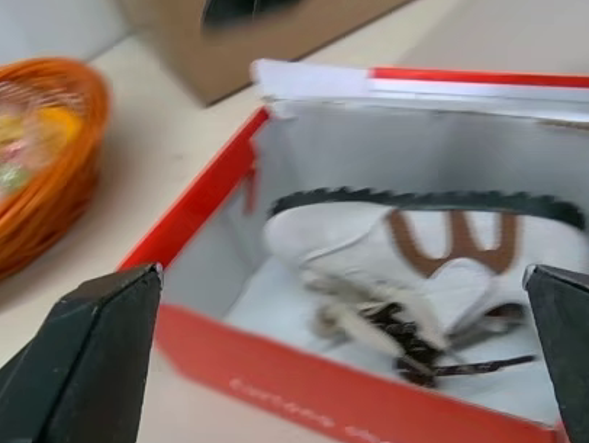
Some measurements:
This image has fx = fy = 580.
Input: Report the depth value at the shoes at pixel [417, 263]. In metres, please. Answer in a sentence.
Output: The z-distance from the camera to the shoes at pixel [417, 263] is 0.276 m.
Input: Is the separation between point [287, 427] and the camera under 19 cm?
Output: No.
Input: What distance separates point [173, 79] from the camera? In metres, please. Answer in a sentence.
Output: In camera coordinates, point [173, 79] has a depth of 0.589 m.
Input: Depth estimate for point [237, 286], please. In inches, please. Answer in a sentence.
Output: The estimated depth of point [237, 286] from the camera is 13.5 in.
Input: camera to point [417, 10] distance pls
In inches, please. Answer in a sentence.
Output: The distance from the camera to point [417, 10] is 22.6 in.
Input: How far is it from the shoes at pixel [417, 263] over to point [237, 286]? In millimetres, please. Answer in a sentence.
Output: Going straight from the shoes at pixel [417, 263] to point [237, 286] covers 117 mm.
